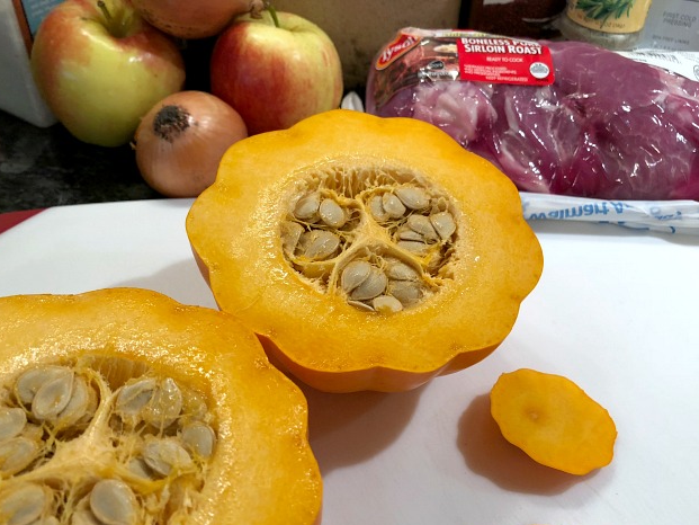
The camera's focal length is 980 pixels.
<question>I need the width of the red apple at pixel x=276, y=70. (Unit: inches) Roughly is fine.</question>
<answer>3</answer>
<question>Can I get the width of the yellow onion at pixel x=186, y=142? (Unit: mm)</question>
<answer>58</answer>
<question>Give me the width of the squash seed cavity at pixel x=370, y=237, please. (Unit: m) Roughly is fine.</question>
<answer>0.08</answer>
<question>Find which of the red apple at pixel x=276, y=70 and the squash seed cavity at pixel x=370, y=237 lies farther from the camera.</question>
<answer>red apple</answer>
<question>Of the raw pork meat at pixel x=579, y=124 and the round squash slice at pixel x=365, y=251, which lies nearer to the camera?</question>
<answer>round squash slice</answer>
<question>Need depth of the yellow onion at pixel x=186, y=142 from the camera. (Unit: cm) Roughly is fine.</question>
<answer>51</answer>
